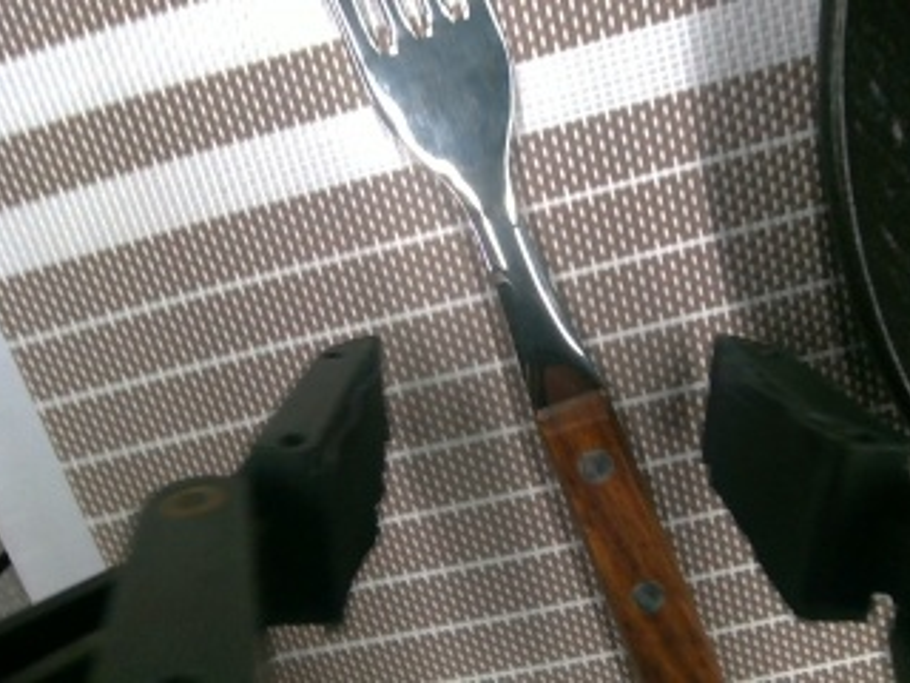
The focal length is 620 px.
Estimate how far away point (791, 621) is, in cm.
12.4
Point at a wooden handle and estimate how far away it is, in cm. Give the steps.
Pixel: (649, 596)
Edges: (593, 560), (662, 532)
Span in pixels = sqrt((662 - 593)**2 + (560 - 532)**2) = 74 px
True span ~ 1.3 cm
Distance from the camera = focal length * true span / span in pixels = 620 * 1.3 / 74 = 10.9 cm
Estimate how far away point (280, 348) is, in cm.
11.5
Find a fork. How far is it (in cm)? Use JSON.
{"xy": [427, 46], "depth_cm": 10.1}
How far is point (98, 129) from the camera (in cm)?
10.6
